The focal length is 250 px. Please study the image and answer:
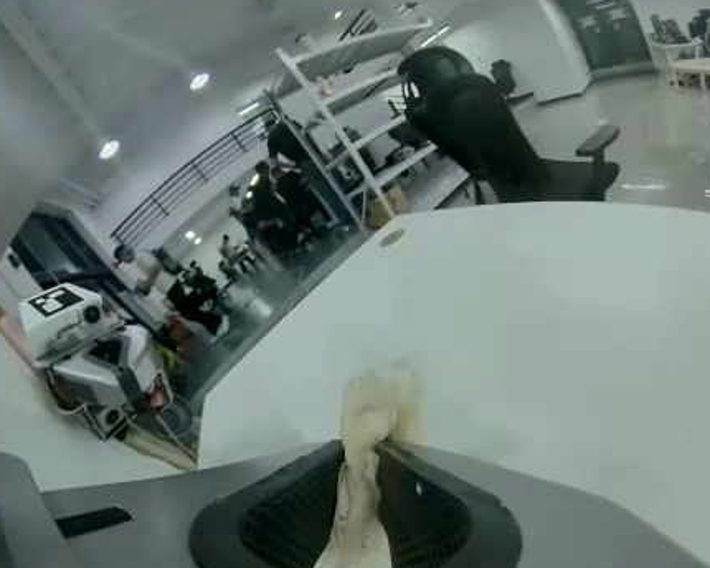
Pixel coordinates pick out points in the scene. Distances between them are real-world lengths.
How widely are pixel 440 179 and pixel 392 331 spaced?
3.133 metres

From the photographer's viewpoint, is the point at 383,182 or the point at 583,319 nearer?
the point at 583,319

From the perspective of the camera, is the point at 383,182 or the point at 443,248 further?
the point at 383,182

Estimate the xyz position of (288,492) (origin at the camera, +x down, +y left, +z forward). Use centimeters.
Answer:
(6.3, 2.1, 5.9)

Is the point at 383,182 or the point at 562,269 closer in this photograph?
the point at 562,269

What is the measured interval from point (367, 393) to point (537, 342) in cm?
14.2

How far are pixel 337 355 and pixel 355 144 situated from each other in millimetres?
2038

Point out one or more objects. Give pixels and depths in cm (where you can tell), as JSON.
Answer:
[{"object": "tissue", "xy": [378, 395], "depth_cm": 10.2}, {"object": "table", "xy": [596, 345]}]

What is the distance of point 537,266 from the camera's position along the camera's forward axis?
0.704 feet

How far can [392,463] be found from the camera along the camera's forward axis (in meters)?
0.079

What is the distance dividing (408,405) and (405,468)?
0.032 metres

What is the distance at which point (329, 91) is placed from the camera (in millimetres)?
1832

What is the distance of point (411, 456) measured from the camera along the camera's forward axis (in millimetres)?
79

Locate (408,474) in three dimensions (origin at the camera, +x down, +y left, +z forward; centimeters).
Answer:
(6.4, -1.8, 6.9)

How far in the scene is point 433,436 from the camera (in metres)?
0.152

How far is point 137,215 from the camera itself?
5004mm

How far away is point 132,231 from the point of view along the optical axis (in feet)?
16.385

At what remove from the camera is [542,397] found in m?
0.127
